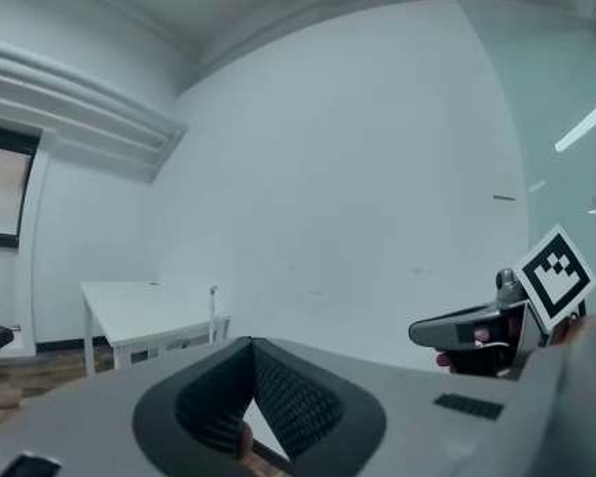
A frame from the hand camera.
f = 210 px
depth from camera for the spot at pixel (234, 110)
approximately 121 cm
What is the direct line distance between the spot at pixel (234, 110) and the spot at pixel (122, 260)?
approximately 161 cm
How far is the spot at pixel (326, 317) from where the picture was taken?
approximately 83 cm
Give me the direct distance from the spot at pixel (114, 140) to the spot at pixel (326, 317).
approximately 212 cm
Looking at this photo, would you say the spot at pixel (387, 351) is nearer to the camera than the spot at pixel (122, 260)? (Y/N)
Y
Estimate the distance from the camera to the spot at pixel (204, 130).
approximately 134 cm
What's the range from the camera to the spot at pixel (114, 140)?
approximately 126 cm
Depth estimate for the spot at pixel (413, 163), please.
approximately 75 cm
